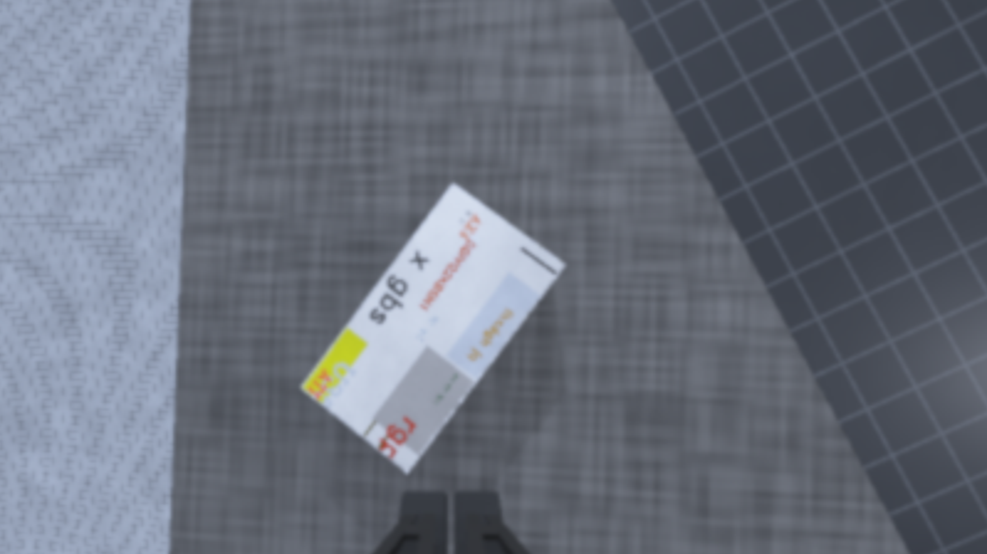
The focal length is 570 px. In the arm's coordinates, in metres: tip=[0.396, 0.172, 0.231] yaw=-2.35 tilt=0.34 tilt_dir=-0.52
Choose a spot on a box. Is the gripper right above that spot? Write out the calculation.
Box: pixel (431, 327)
Where the gripper would land: (482, 407)
Error right in the picture ≈ -0.017 m
Error up in the picture ≈ 0.037 m
Picture right, in the arm's axes = (cos(yaw), sin(yaw)) = (cos(-2.35), sin(-2.35)) = (-0.703, -0.711)
Picture up, in the arm's axes = (-sin(yaw), cos(yaw)) = (0.711, -0.703)
Move = error right × picture right + error up × picture up = -0.017 × (-0.703, -0.711) + 0.037 × (0.711, -0.703) = (0.038, -0.014) m
New position = tip + move = (0.396, 0.172) + (0.038, -0.014) = (0.434, 0.158) m
Distance to move = √(0.038² + (-0.014)²) = 0.040 m
Lined up (within 0.02 m)? 0.040 ≥ 0.02, so no
